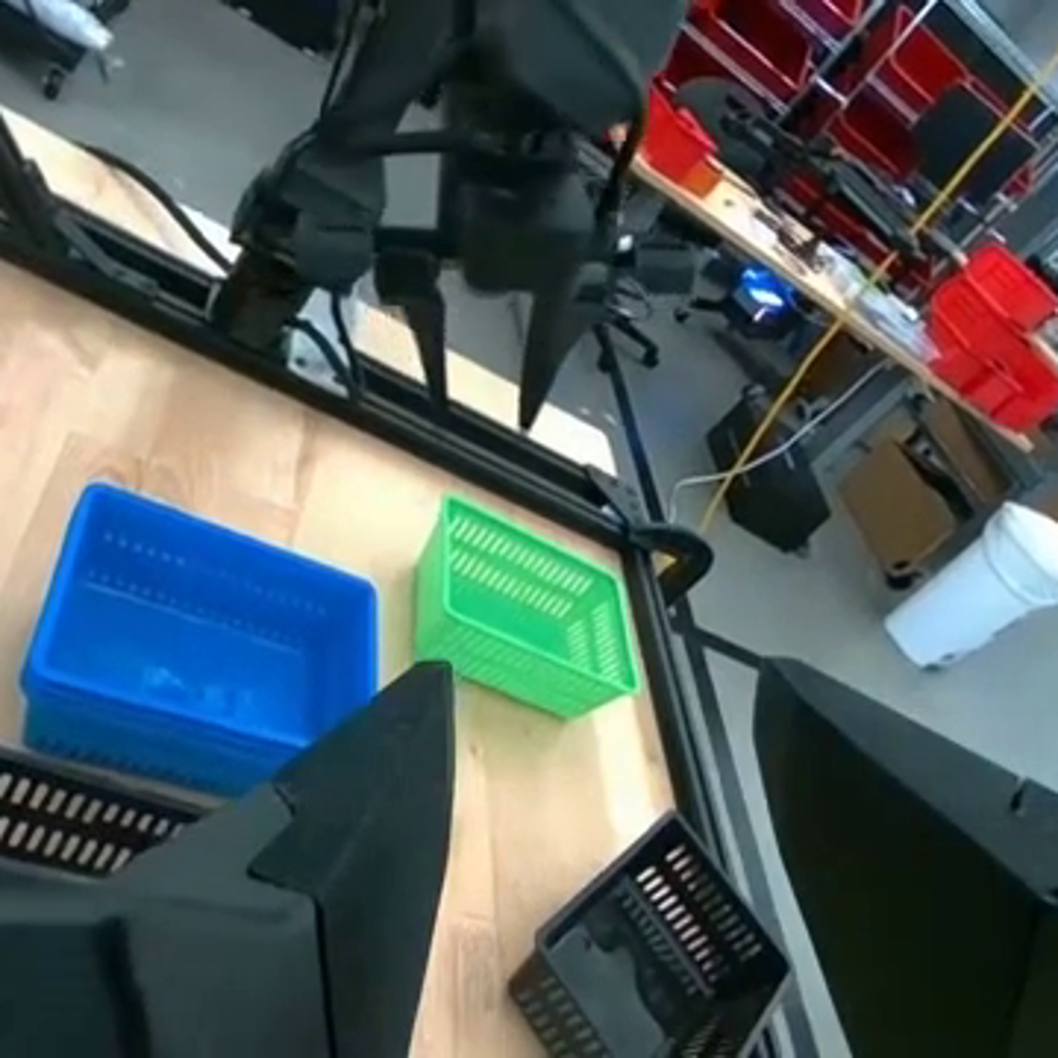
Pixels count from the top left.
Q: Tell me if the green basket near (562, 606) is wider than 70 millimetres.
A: yes
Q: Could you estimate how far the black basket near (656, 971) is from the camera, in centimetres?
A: approx. 52.5 centimetres
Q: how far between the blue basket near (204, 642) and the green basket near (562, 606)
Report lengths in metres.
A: approx. 0.271 metres
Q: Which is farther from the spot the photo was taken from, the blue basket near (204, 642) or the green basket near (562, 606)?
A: the green basket
